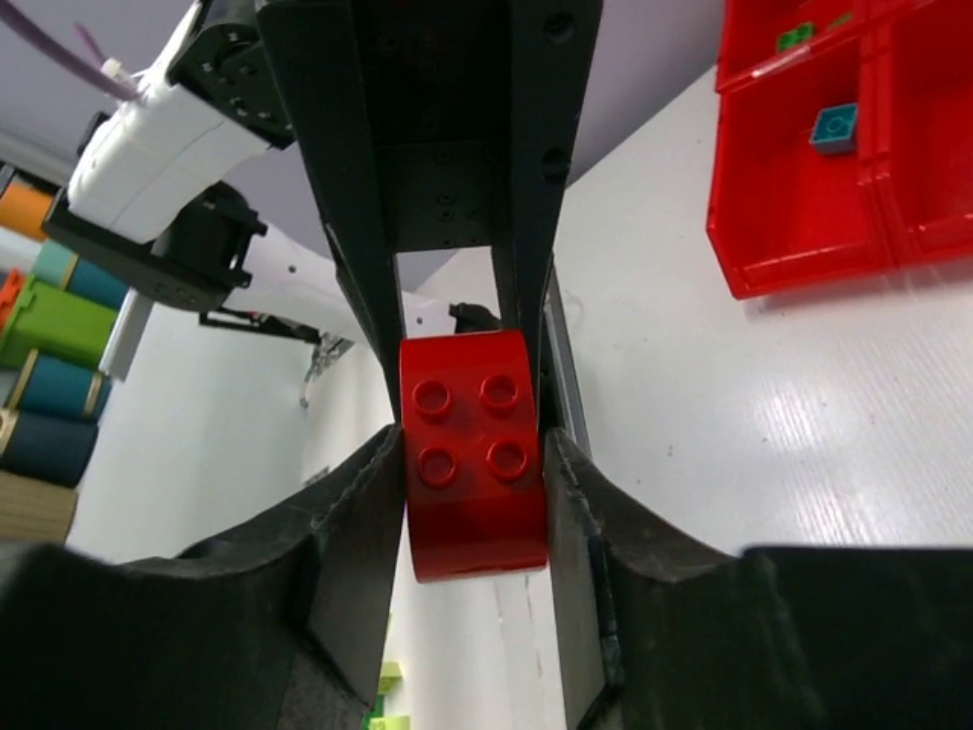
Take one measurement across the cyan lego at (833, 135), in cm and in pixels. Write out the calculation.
True size ≈ 4.0 cm
Endpoints: (833, 107), (833, 154)
Size in the image = 154 - 107 = 47 px
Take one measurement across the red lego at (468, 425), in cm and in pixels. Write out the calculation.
True size ≈ 5.7 cm
Endpoints: (459, 334), (483, 573)
Size in the image = sqrt((483 - 459)^2 + (573 - 334)^2) = 240 px
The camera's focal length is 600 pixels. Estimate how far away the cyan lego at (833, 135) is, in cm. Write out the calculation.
Depth = focal length * true size / size in the image = 600 * 4.0 / 47 = 51.1 cm
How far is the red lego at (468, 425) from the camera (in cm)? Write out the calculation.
Depth = focal length * true size / size in the image = 600 * 5.7 / 240 = 14.2 cm
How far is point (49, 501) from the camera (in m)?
1.998
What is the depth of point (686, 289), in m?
0.569
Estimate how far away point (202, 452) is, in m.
2.270
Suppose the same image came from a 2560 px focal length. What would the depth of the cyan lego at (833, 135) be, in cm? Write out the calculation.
Depth = focal length * true size / size in the image = 2560 * 4.0 / 47 = 217.9 cm
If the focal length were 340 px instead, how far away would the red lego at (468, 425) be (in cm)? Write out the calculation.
Depth = focal length * true size / size in the image = 340 * 5.7 / 240 = 8.1 cm
